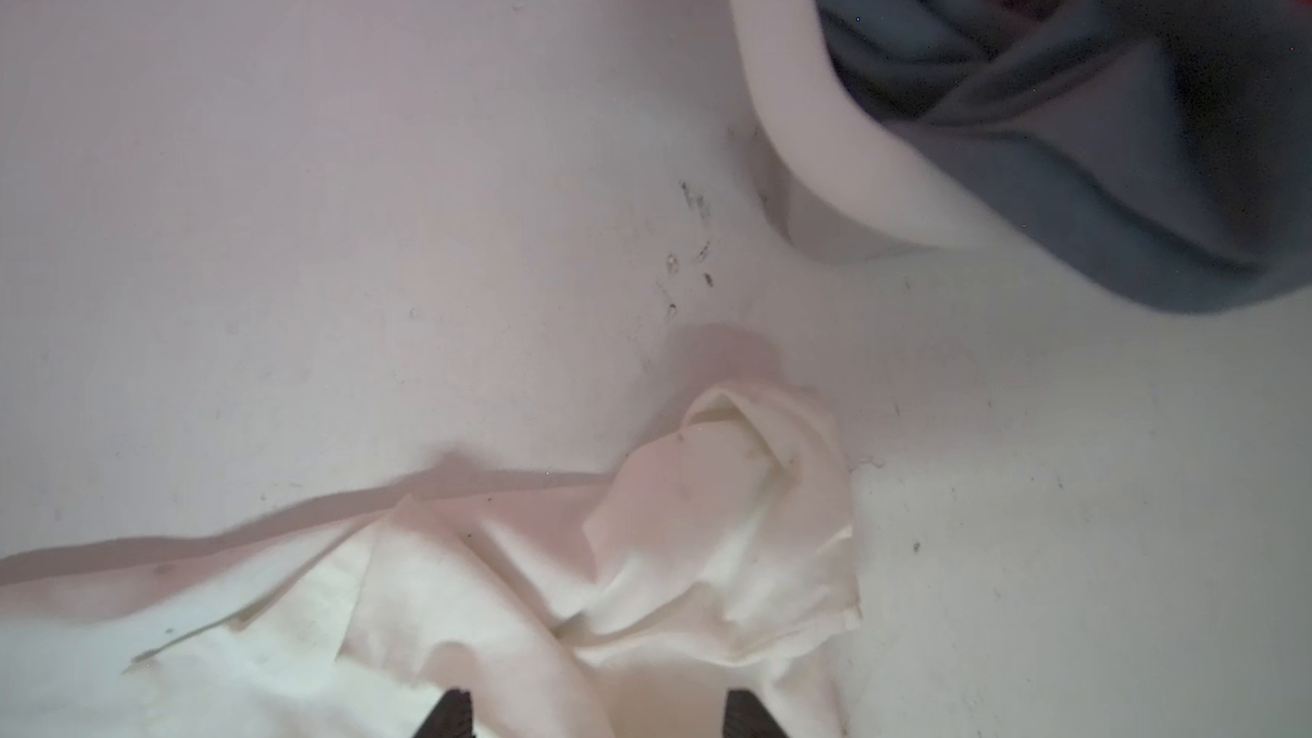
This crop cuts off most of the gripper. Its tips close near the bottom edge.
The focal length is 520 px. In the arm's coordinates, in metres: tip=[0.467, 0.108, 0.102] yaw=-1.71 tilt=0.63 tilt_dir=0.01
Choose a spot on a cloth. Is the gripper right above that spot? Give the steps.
Cloth: pixel (1133, 103)
Where the gripper would land: (613, 622)
Gap right in the picture ≈ 0.080 m
Gap up in the picture ≈ 0.087 m
Picture right, in the arm's axes = (cos(yaw), sin(yaw)) = (cos(-1.71), sin(-1.71)) = (-0.139, -0.990)
Picture up, in the arm's axes = (-sin(yaw), cos(yaw)) = (0.990, -0.139)
Move = gap right · picture right + gap up · picture up = 0.080 · (-0.139, -0.990) + 0.087 · (0.990, -0.139) = (0.075, -0.091) m
Target = tip + move = (0.467, 0.108) + (0.075, -0.091) = (0.542, 0.017) m
Length of the move = √(0.075² + (-0.091)²) = 0.118 m
Lined up (within 0.02 m)? 0.118 ≥ 0.02, so no
